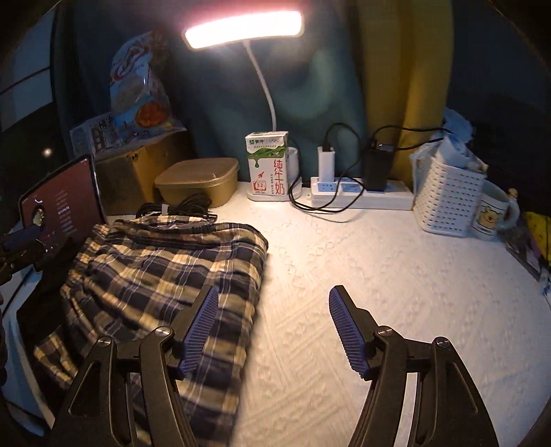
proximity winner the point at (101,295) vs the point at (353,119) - The point at (101,295).
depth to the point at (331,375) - 5.8 in.
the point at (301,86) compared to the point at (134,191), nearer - The point at (301,86).
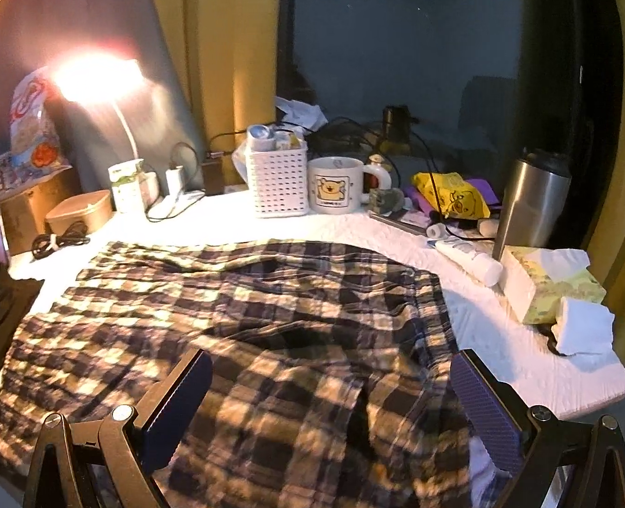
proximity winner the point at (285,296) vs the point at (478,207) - The point at (285,296).
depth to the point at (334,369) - 7.2 in.
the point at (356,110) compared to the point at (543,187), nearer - The point at (543,187).
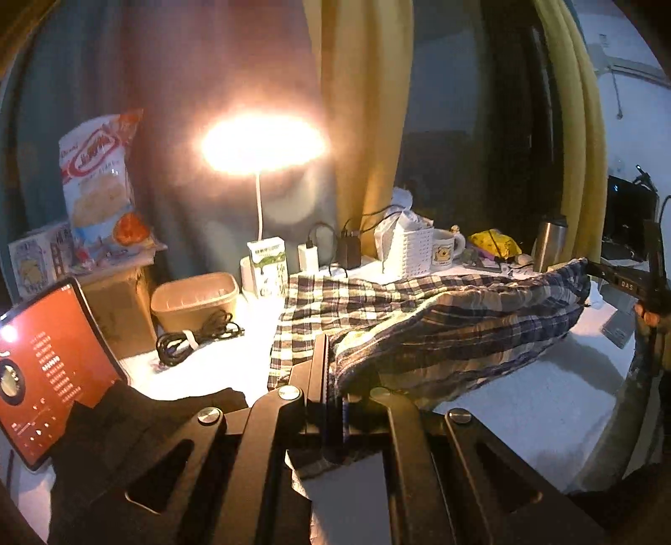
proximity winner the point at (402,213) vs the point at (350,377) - The point at (350,377).
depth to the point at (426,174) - 31.4 in.
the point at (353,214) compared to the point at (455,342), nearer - The point at (455,342).
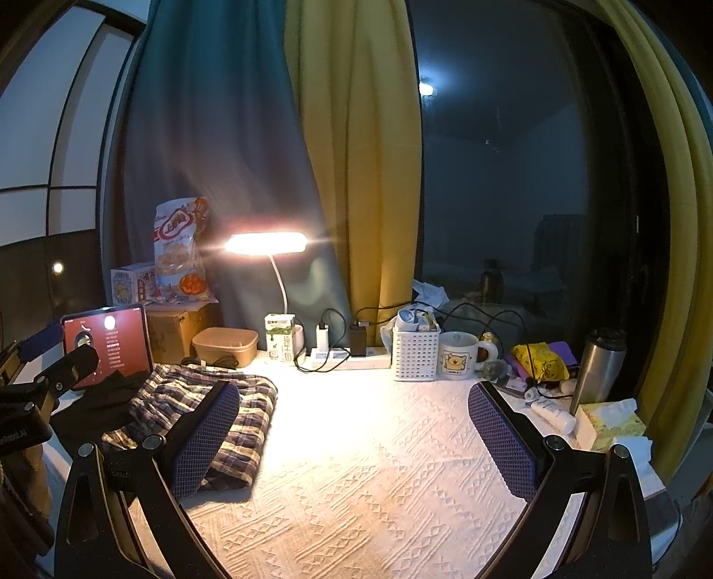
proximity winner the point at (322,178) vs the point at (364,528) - The point at (364,528).
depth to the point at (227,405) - 3.7 in.
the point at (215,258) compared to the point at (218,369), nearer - The point at (218,369).
